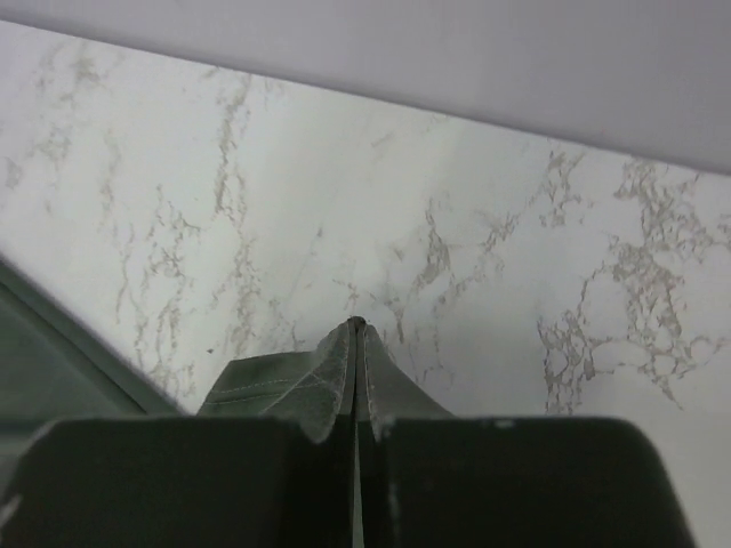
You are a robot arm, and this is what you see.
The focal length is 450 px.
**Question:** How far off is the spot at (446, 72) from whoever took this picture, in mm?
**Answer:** I'd say 234 millimeters.

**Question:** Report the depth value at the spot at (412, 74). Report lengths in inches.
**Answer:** That's 9.8 inches.

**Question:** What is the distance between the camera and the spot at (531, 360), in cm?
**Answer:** It's about 21.5 centimeters away.

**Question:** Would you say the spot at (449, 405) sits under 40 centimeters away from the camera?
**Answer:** yep

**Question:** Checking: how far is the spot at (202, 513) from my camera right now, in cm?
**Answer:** About 3.0 centimeters.

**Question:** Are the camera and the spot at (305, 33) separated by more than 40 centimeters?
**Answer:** nope

